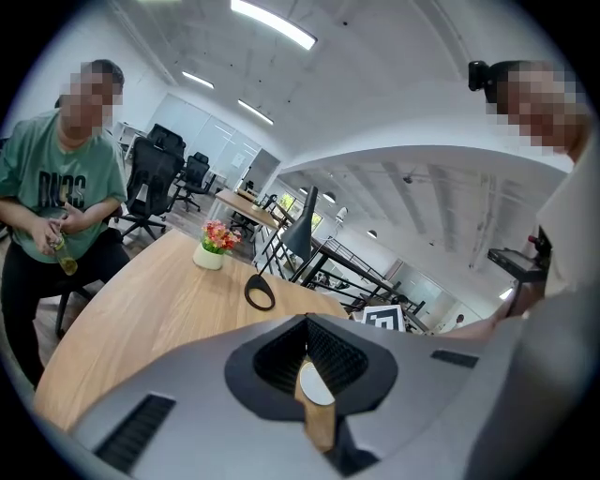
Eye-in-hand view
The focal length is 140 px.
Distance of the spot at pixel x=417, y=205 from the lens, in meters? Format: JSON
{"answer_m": 3.131}
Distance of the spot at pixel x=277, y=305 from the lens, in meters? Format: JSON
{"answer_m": 0.608}
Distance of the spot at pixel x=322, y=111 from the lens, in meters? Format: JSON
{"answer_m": 2.649}
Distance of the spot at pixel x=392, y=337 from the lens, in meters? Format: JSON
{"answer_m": 0.063}
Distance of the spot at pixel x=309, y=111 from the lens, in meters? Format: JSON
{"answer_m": 2.897}
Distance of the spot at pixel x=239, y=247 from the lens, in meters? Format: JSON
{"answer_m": 2.440}
